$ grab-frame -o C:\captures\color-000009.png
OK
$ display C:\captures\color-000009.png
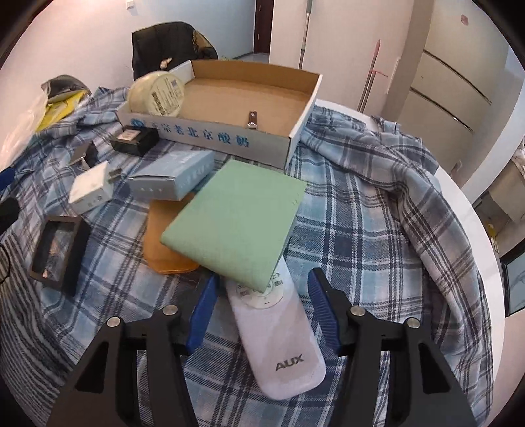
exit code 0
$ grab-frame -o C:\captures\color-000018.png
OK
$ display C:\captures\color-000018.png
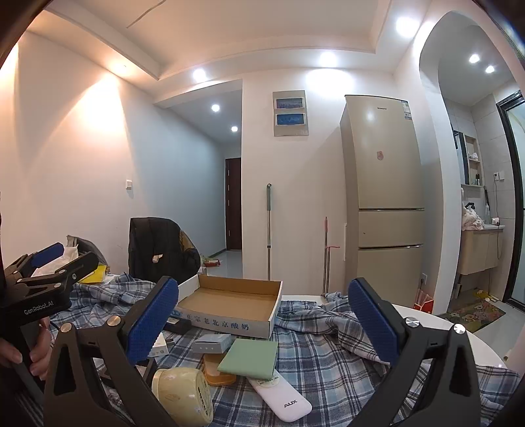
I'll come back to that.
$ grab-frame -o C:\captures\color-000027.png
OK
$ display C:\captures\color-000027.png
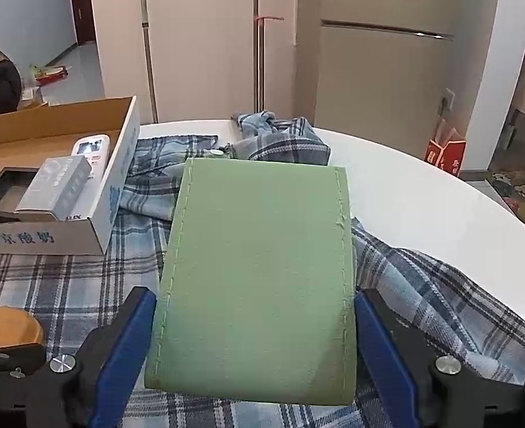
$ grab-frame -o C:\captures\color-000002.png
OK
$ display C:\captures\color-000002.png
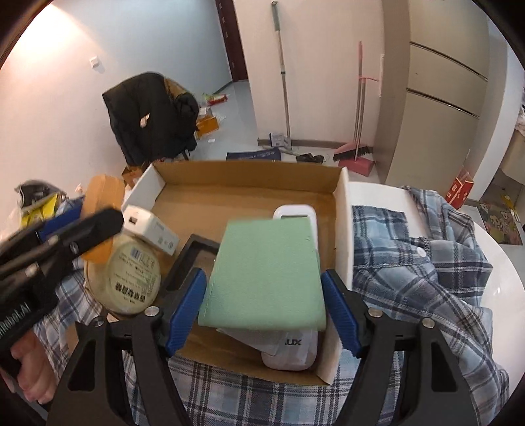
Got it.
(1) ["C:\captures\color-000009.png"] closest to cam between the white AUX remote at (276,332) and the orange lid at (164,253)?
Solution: The white AUX remote.
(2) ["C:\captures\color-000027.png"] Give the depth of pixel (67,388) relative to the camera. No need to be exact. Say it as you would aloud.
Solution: Sixty-five millimetres.
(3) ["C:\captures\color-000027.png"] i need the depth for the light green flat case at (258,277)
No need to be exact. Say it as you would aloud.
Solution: One hundred twenty-four millimetres.
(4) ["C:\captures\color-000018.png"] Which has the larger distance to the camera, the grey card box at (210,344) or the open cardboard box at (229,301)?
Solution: The open cardboard box.
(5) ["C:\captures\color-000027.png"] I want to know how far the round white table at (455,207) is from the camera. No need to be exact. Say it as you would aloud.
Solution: Three hundred eight millimetres.
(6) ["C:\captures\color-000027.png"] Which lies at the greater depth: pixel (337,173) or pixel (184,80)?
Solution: Pixel (184,80).
